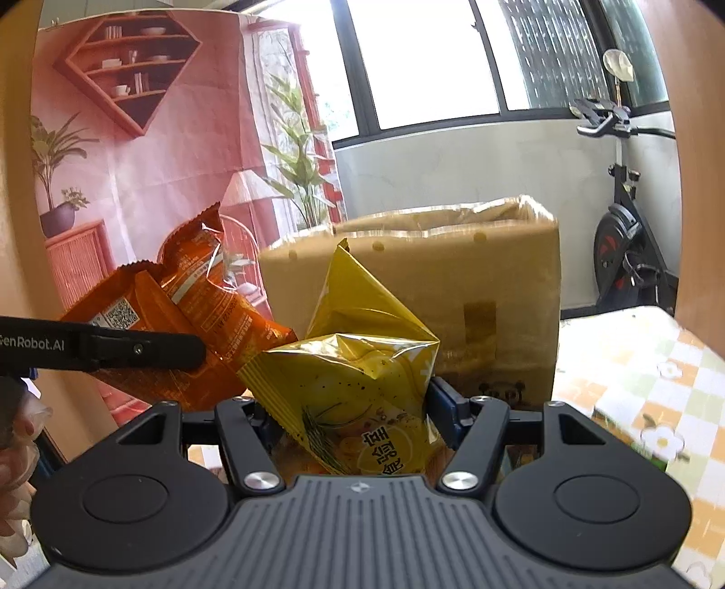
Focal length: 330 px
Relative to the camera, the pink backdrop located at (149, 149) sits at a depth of 88.4 centimetres.
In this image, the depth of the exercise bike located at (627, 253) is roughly 82.9 centimetres.
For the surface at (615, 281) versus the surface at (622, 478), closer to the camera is the surface at (622, 478).
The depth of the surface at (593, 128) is 89.1 centimetres.
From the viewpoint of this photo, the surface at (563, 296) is 162.9 centimetres away.
